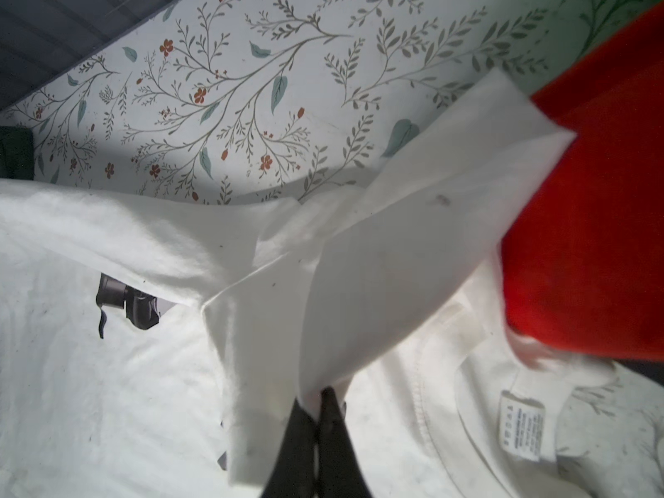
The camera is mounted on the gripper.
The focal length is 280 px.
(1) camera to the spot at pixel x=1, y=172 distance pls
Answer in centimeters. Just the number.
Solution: 33.7
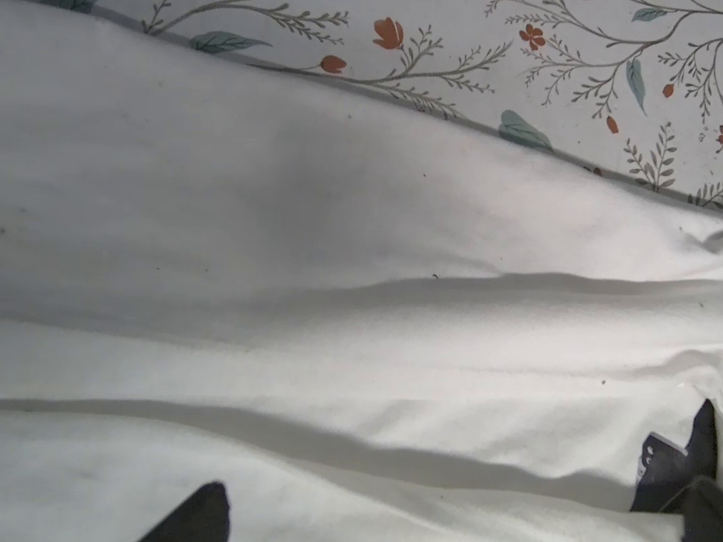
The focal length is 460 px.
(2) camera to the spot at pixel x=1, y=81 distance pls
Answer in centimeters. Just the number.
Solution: 20.0
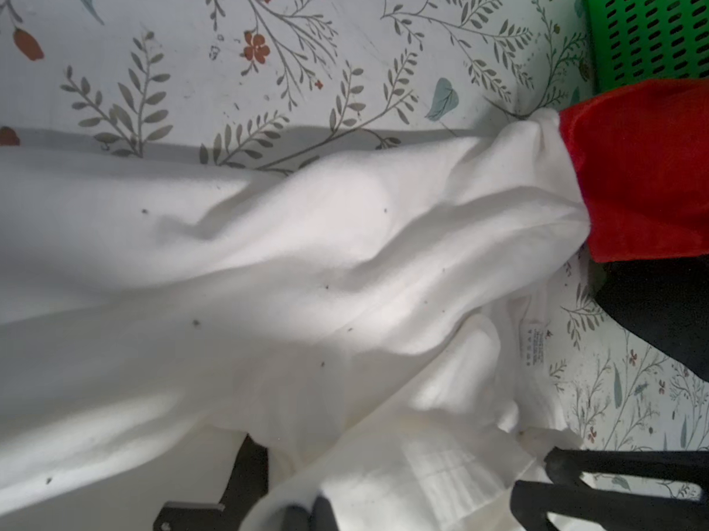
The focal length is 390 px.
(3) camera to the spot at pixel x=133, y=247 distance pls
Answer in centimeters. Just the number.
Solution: 11.9
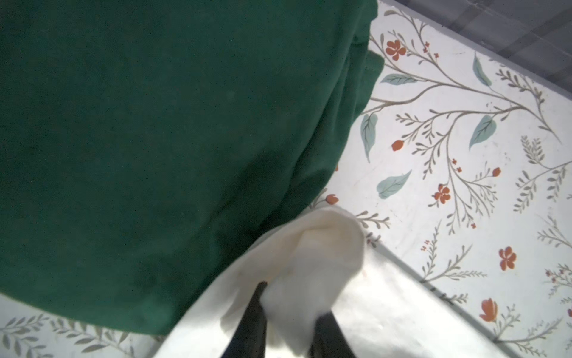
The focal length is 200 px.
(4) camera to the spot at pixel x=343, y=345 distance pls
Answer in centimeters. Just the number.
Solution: 6.1
